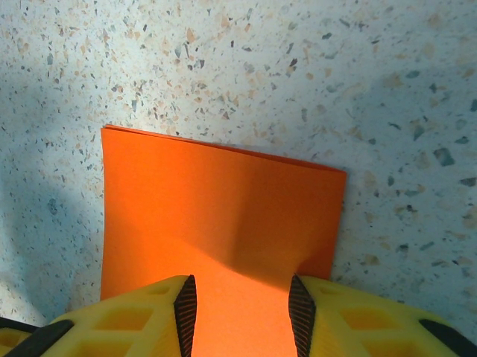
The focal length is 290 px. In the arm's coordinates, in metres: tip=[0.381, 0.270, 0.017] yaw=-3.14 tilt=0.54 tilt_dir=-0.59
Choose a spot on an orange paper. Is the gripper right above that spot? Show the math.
Orange paper: pixel (237, 219)
Going straight down, the gripper lands at: (253, 279)
Gap right in the picture ~ -0.005 m
Gap up in the picture ~ 0.021 m
Picture right, in the arm's axes = (cos(yaw), sin(yaw)) = (cos(-3.14), sin(-3.14)) = (-1.000, -0.002)
Picture up, in the arm's axes = (-sin(yaw), cos(yaw)) = (0.002, -1.000)
Move = gap right * picture right + gap up * picture up = -0.005 * (-1.000, -0.002) + 0.021 * (0.002, -1.000) = (0.005, -0.021) m
Goal = tip + move = (0.381, 0.270) + (0.005, -0.021) = (0.386, 0.249) m
Length of the move = sqrt(0.005**2 + (-0.021)**2) = 0.022 m
Lined up (within 0.02 m)? 0.022 >= 0.02, so no
